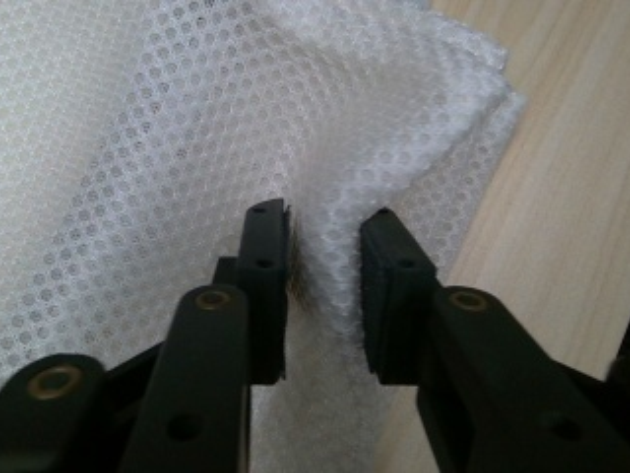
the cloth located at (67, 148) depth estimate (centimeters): 11.9
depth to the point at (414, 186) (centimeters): 11.4
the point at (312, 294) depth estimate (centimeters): 10.0
